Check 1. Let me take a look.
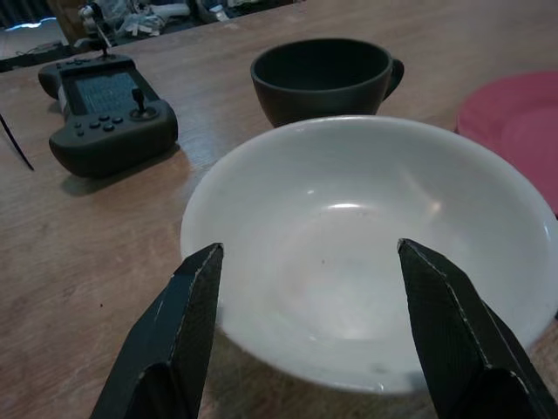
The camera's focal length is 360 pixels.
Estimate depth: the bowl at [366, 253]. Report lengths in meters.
0.190 m.
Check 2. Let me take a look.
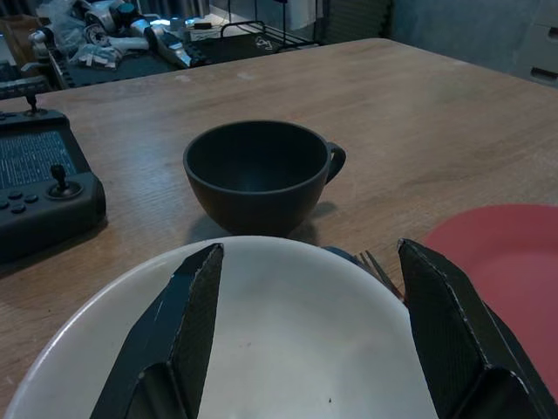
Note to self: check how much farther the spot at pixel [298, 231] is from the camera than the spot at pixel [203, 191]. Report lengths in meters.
0.059 m.
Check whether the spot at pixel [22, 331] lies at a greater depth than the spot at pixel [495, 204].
No.
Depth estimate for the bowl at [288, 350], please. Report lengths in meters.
0.181 m.
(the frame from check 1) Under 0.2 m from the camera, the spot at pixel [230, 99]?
No.
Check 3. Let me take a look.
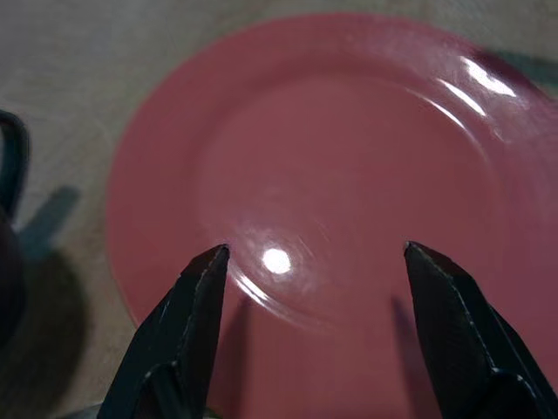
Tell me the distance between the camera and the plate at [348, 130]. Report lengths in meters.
0.184 m.
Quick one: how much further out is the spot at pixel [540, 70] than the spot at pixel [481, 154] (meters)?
0.031 m.
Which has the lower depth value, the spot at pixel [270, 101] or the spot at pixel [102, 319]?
The spot at pixel [102, 319].
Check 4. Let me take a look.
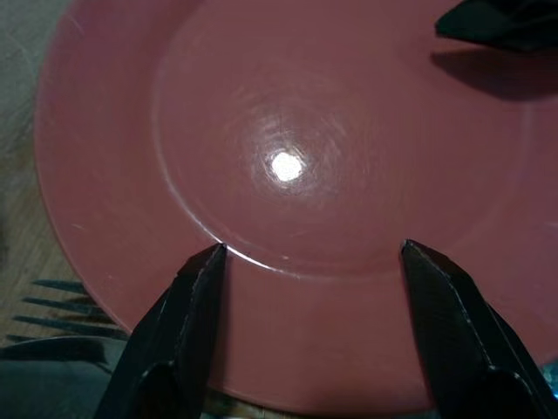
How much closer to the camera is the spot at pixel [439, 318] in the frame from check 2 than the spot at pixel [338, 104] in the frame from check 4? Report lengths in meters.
0.048 m.
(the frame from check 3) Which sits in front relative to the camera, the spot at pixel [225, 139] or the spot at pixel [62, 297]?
The spot at pixel [62, 297].
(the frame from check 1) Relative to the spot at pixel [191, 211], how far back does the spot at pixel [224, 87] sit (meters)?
0.225 m.
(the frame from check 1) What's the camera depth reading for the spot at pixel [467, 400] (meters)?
0.070 m.
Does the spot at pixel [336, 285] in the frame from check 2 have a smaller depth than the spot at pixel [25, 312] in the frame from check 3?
No.
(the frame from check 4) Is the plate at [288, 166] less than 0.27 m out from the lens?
Yes.
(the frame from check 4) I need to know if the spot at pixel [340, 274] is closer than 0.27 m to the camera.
Yes.
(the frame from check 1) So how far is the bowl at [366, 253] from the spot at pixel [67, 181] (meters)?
0.229 m.
